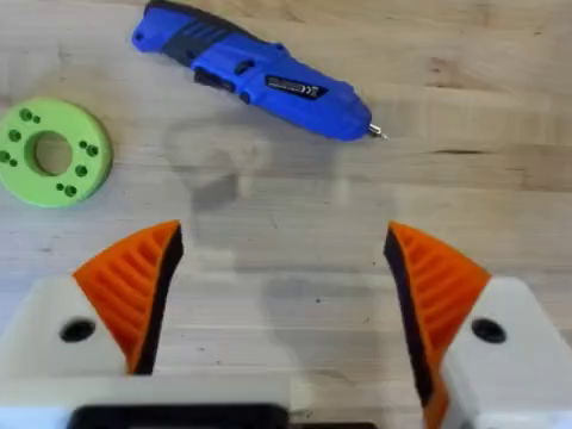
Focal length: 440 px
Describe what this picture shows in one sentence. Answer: An open gripper with orange ribbed fingers is over a wooden surface where a blue electric screwdriver and a lime-green ring with small holes are lying.
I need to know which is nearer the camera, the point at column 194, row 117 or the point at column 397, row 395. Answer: the point at column 194, row 117
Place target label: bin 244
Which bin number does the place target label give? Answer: Bin 244
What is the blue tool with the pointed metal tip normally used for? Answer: Driving screws
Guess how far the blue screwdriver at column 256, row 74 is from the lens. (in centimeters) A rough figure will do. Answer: 35 centimeters
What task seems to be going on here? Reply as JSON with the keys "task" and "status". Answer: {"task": "picking up or handling an object on a wooden surface with a gripper", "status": "gripper open and holding nothing"}
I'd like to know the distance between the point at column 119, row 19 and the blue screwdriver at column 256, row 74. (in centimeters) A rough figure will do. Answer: 13 centimeters
